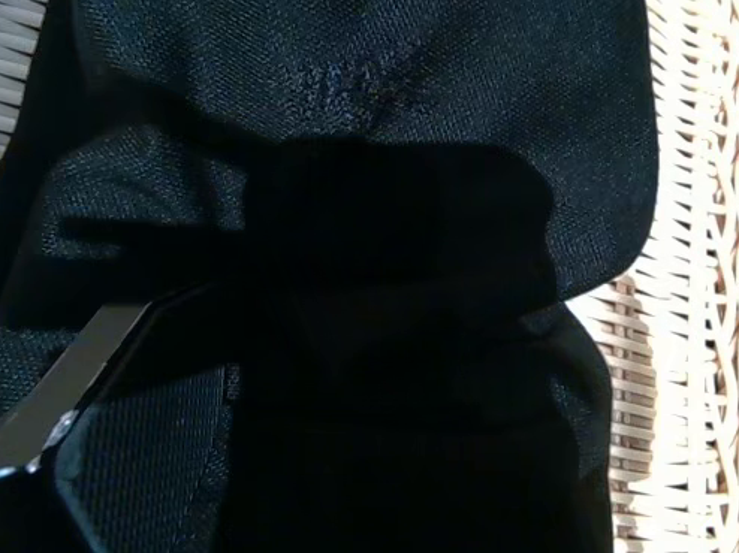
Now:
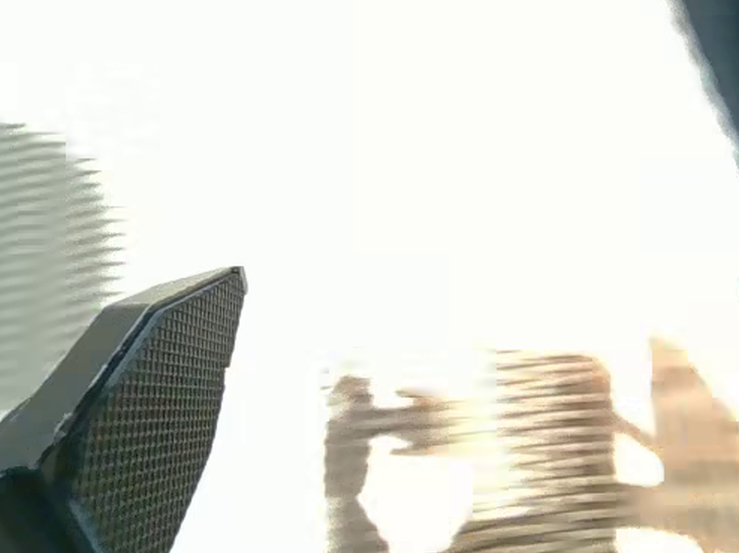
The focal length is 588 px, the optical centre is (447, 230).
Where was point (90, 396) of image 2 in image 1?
on the gripper
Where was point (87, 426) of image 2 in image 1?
on the gripper
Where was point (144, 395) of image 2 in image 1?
on the gripper
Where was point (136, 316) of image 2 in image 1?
on the gripper
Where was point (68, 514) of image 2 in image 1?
on the gripper
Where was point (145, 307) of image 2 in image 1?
on the gripper
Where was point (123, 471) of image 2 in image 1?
on the gripper
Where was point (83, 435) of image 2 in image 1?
on the gripper
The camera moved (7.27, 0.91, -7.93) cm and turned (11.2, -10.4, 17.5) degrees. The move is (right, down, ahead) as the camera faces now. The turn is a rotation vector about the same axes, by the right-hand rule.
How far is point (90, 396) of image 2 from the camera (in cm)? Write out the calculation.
Same point in image 1: it moves with the camera, so can't triangulate
Estimated depth ≈ 6.5 cm
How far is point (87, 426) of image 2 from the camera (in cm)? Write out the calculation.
Same point in image 1: it moves with the camera, so can't triangulate
Estimated depth ≈ 6.2 cm
